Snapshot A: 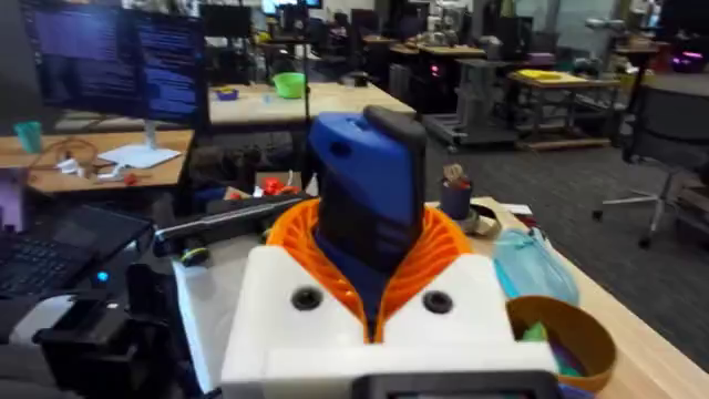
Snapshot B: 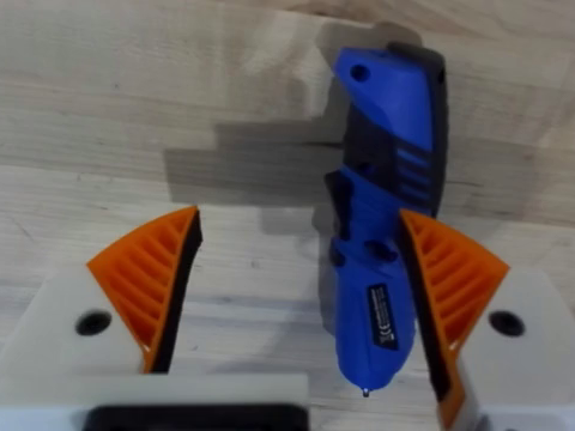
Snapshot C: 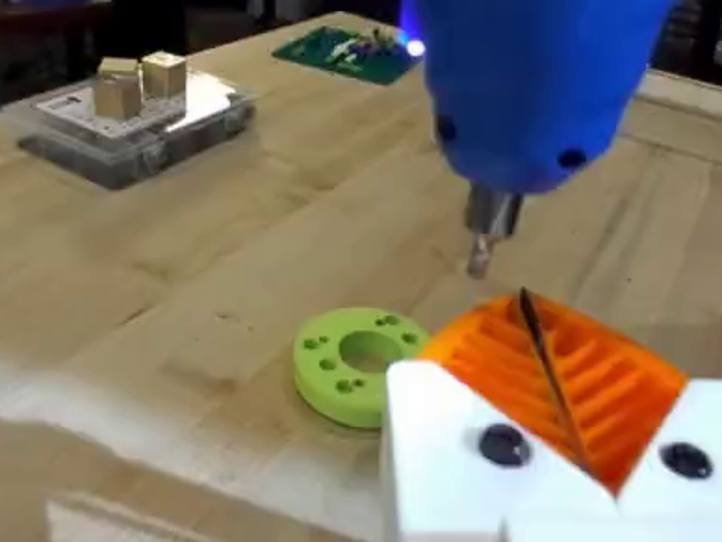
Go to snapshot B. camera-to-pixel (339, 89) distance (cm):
20.4
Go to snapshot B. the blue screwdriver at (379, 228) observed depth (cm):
20.0
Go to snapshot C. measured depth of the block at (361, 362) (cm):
40.7
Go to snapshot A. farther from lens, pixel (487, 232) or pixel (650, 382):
pixel (487, 232)
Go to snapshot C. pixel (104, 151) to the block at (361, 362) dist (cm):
28.8
